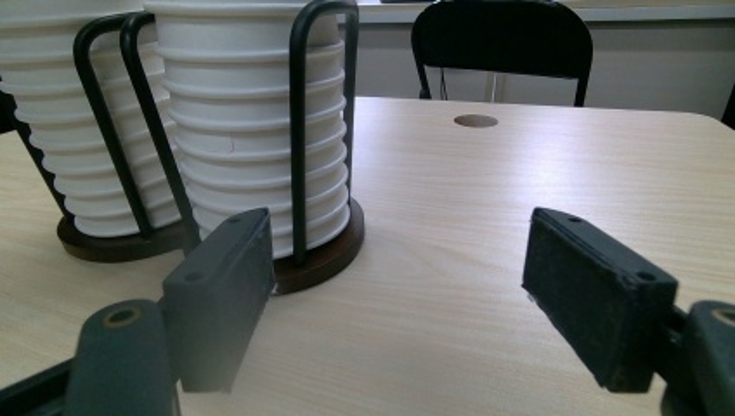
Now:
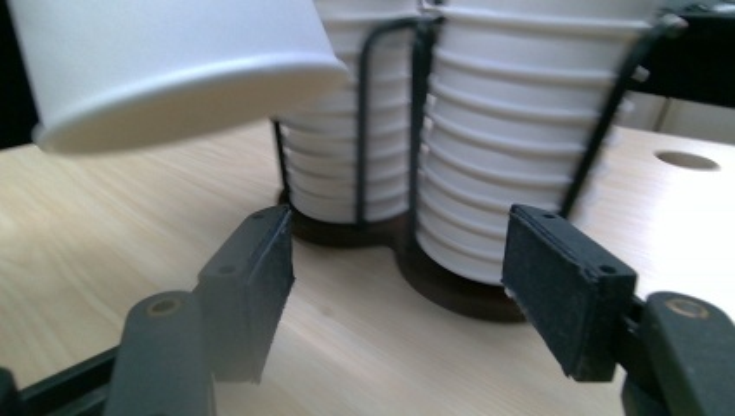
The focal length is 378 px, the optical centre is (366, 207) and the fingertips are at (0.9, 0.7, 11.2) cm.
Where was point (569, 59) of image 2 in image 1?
[254, 41]
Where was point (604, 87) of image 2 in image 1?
[290, 62]
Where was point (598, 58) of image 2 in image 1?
[276, 36]
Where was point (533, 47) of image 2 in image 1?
[223, 33]
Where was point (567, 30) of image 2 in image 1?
[242, 13]
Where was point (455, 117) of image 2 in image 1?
[185, 109]
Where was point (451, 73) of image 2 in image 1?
[168, 67]
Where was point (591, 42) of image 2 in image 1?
[266, 23]
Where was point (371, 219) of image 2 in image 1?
[157, 224]
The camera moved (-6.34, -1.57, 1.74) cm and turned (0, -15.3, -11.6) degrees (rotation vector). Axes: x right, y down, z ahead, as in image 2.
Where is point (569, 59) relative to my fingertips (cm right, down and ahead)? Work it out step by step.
In image 1: (254, 41)
Lens distortion: small
Without the rotation = (254, 41) rotated by (0, 15.3, 11.6) degrees = (391, 37)
Parallax in x = 391 - 569 = -178 px
Pixels from centre = 391 - 366 = 25 px
Depth = (focal length * move right - pixels from centre * move ahead) / parallax = (378 * (-6.34) - 25 * 1.74) / (-178) = (-2396.52 - 43.5) / (-178) = -2440.02 / (-178) = 13.7 cm
Right of the camera = (x - centre x) * depth / focal length = (569 - 366) * 13.7 / 378 = 7.4 cm
Down from the camera = (y - centre y) * depth / focal length = (59 - 207) * 13.7 / 378 = -5.4 cm
From the fingertips = (right, down, depth) - fingertips = (7.4, -5.4, 13.7) - (0.9, 0.7, 11.2) = (6.5, -6.1, 2.5) cm
Is that point where the fingertips would close? no
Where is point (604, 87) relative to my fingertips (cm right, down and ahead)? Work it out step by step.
In image 1: (290, 62)
Lens distortion: small
Without the rotation = (290, 62) rotated by (0, 15.3, 11.6) degrees = (422, 61)
Parallax in x = 422 - 604 = -182 px
Pixels from centre = 422 - 366 = 56 px
Depth = (focal length * move right - pixels from centre * move ahead) / parallax = (378 * (-6.34) - 56 * 1.74) / (-182) = (-2396.52 - 97.44) / (-182) = -2493.96 / (-182) = 13.7 cm
Right of the camera = (x - centre x) * depth / focal length = (604 - 366) * 13.7 / 378 = 8.6 cm
Down from the camera = (y - centre y) * depth / focal length = (87 - 207) * 13.7 / 378 = -4.3 cm
From the fingertips = (right, down, depth) - fingertips = (8.6, -4.3, 13.7) - (0.9, 0.7, 11.2) = (7.7, -5.0, 2.5) cm
Is that point where the fingertips would close? no
